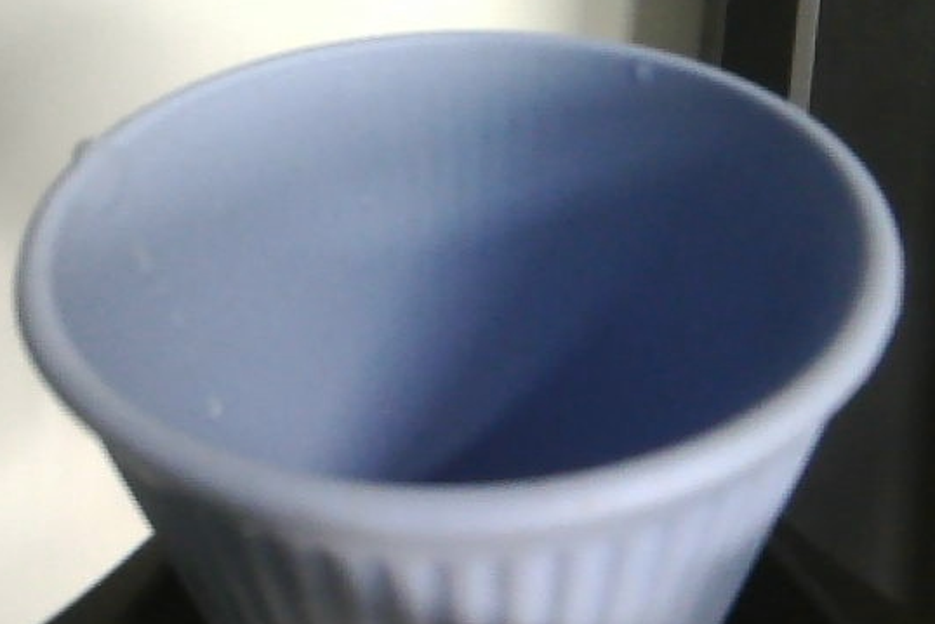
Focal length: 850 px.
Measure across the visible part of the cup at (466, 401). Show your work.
True span ≈ 6.2 cm
Edges: (66, 401), (843, 401)
Span in the image = 843 − 66 = 777 px
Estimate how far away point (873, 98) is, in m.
0.28
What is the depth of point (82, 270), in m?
0.09
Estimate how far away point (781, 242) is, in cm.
10.1
